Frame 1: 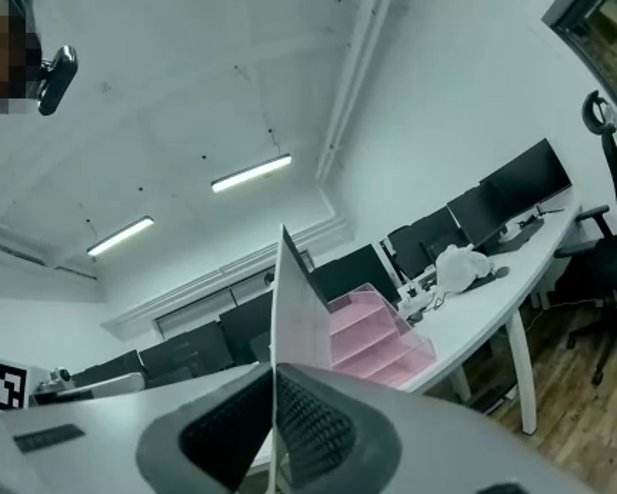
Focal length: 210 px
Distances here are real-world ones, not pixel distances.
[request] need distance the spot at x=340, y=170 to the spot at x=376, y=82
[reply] I'd say 1.84 m.
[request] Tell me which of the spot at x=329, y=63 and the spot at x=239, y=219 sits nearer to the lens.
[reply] Closer: the spot at x=329, y=63
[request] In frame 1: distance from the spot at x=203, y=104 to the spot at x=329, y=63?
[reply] Just about 1.65 m.
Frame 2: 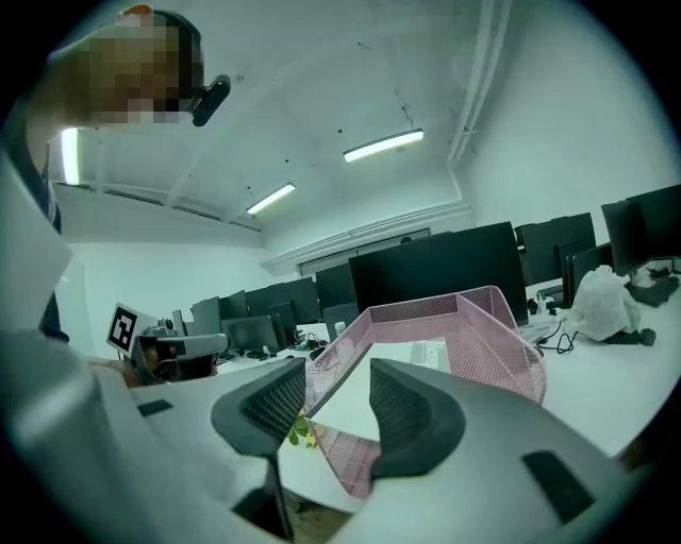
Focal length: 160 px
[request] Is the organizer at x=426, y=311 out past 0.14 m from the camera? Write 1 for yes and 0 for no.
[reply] 1
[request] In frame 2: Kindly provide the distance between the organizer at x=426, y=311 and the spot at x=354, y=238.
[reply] Looks like 3.22 m.
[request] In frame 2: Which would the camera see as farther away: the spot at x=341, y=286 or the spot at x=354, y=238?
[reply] the spot at x=354, y=238
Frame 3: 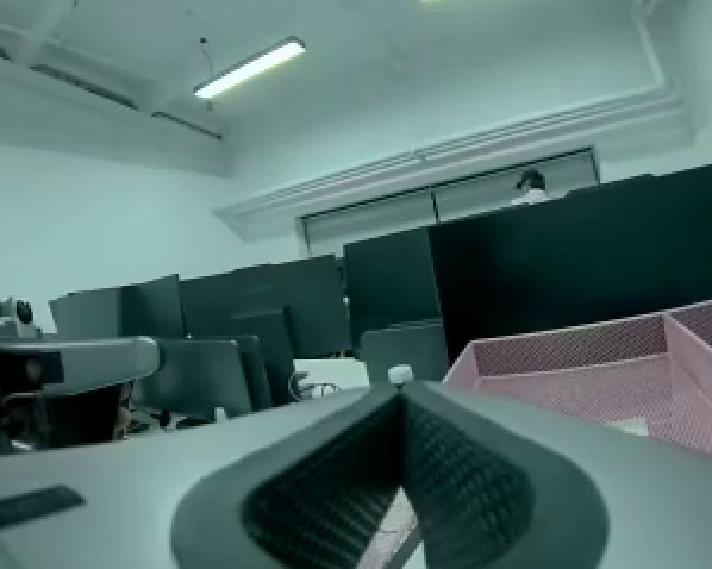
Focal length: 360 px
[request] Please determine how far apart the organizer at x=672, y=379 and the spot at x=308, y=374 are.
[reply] 1.27 m or so.
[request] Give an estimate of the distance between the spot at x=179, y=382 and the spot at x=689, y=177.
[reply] Best guess: 1.34 m.
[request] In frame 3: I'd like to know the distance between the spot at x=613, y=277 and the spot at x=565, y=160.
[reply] Close to 3.34 m.
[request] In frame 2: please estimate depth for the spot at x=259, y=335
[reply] I'd say 0.96 m.
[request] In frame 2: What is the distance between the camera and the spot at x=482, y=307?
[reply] The camera is 0.31 m from the spot at x=482, y=307.
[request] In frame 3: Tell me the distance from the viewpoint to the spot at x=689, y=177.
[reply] Roughly 0.33 m from the viewpoint.
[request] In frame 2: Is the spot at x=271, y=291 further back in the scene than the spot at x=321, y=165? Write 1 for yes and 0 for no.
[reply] 0
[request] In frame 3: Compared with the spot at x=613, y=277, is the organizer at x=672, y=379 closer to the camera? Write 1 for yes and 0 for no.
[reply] 1
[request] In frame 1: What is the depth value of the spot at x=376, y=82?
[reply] Somewhere near 2.23 m.
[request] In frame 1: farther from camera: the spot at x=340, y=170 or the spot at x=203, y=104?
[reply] I'd go with the spot at x=340, y=170.
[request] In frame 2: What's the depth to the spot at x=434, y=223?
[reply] It's 3.00 m away.
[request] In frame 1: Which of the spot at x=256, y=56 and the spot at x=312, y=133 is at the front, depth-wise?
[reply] The spot at x=256, y=56 is closer.
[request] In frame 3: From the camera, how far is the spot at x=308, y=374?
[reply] About 1.42 m.
